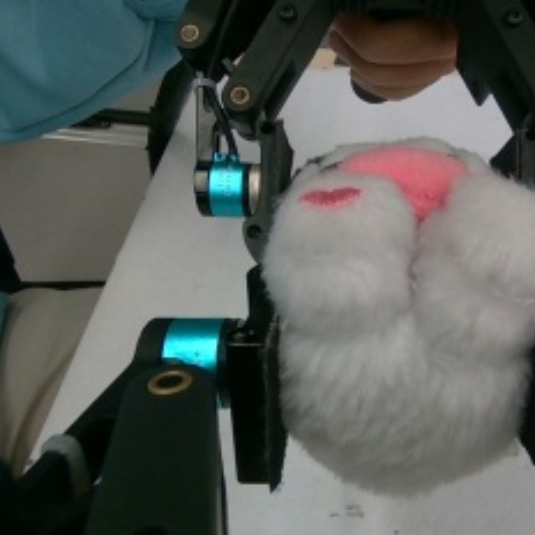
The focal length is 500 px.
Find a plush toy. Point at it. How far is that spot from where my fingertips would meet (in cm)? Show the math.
Where the fingertips would meet: pixel (378, 305), depth ≈ 11.2 cm
Plush toy: pixel (418, 259), depth ≈ 8.4 cm
Forward = object depth − fingertip depth = 8.4 − 11.2 = -2.8 cm
Right of the fingertips ≈ 0.4 cm
Down from the fingertips ≈ -0.9 cm
Total distance = √(forward² + right² + down²) = √((-2.8)² + 0.4² + (-0.9)²) = 3.0 cm
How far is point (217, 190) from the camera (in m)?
0.15
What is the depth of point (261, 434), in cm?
8.2
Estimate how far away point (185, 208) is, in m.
0.37
